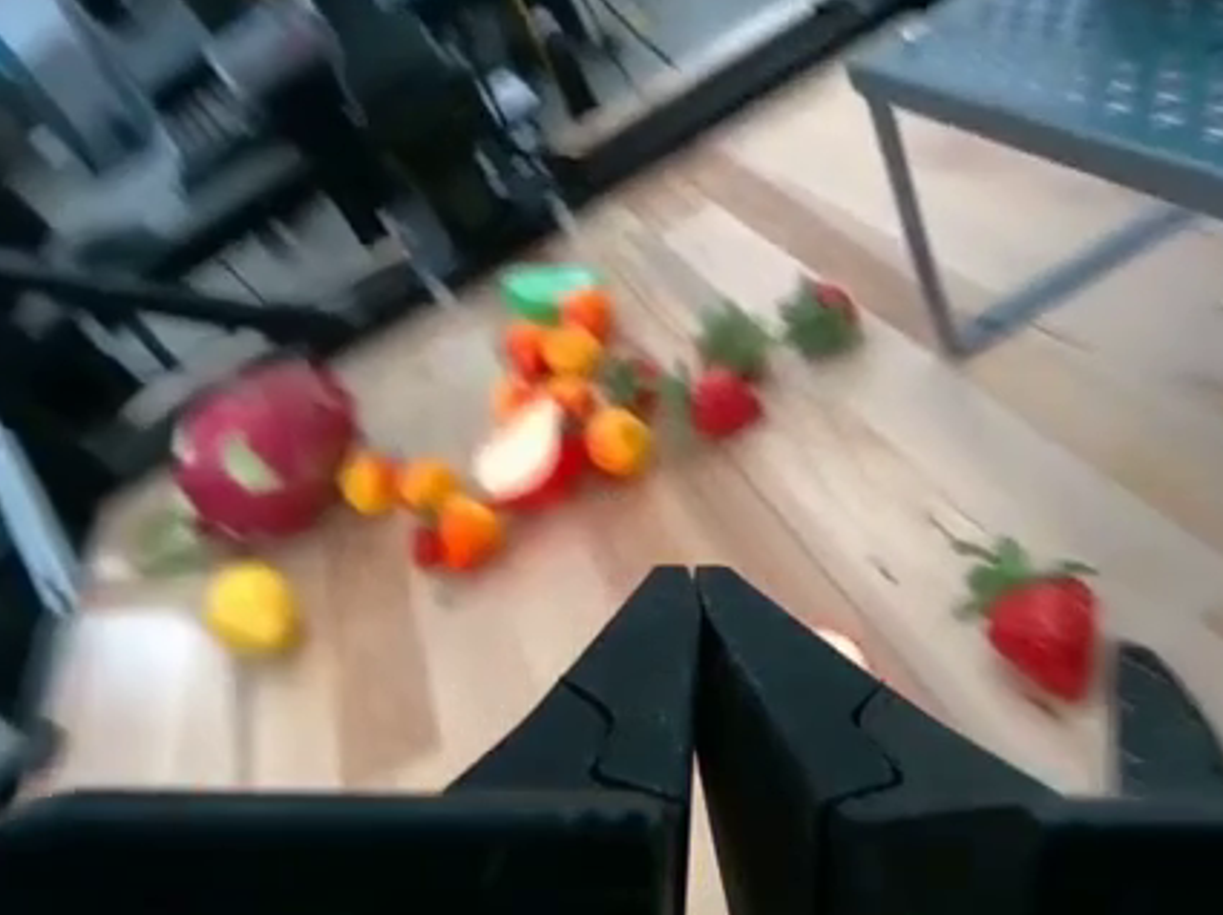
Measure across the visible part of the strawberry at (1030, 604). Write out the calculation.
Actual size ≈ 4.0 cm
Edges: (1024, 554), (1041, 691)
Size in the image = sqrt((1041 - 1024)^2 + (691 - 554)^2) = 138 px
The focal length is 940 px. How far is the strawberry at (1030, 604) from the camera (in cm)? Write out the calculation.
Depth = focal length * actual size / size in the image = 940 * 4.0 / 138 = 27.2 cm
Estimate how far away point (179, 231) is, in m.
1.012
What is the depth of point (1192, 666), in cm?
26.5
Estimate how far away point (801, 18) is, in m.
0.757
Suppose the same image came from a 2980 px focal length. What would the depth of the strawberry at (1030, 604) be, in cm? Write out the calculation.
Depth = focal length * actual size / size in the image = 2980 * 4.0 / 138 = 86.4 cm
